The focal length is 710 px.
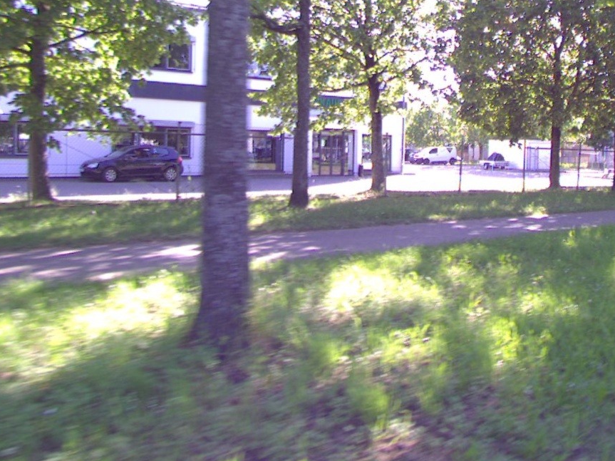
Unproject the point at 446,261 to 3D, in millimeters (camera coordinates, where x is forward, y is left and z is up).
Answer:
(7969, -1582, -336)

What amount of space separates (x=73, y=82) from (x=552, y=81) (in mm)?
15155

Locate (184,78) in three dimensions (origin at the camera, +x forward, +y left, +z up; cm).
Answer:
(3296, 565, 684)

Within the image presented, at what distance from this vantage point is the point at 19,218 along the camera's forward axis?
11.2 m

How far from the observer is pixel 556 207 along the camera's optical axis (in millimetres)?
15560

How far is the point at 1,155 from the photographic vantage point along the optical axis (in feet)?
94.8

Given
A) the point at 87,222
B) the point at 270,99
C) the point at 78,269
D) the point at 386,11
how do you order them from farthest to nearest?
1. the point at 270,99
2. the point at 386,11
3. the point at 87,222
4. the point at 78,269

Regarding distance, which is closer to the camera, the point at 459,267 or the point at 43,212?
the point at 459,267

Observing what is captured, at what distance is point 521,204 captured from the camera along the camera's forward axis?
1593cm

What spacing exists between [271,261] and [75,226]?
3.63 metres

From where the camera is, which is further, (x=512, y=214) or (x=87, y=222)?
(x=512, y=214)

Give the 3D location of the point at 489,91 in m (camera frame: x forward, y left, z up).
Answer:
(23.82, -6.34, 4.63)

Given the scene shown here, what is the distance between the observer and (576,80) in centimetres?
2517

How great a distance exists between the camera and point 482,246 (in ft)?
28.9

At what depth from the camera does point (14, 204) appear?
13784 millimetres

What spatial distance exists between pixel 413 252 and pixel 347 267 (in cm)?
121

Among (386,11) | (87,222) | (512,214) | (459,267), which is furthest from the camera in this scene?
(386,11)

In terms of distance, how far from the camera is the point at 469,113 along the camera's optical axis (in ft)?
86.3

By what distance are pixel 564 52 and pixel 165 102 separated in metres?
17.9

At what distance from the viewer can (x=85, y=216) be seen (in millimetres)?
11473

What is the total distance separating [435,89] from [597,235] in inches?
383

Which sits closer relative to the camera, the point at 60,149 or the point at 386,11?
the point at 60,149

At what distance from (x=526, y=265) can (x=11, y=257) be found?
5782 millimetres
